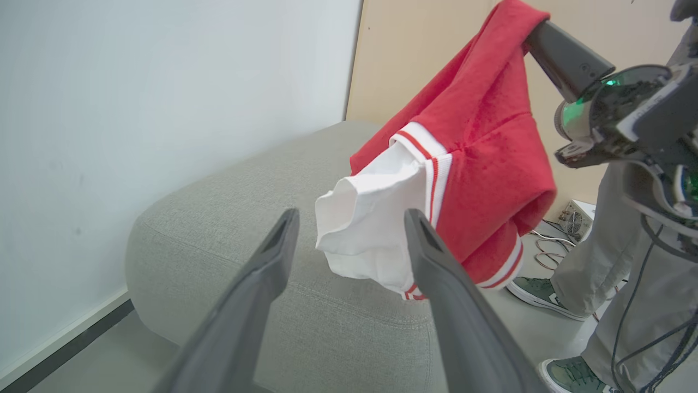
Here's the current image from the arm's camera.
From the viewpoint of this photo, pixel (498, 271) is 7.1 in away.
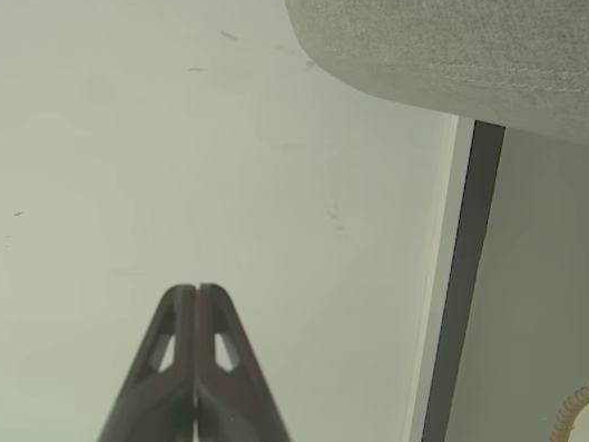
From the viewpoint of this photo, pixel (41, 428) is 26.7 in away.
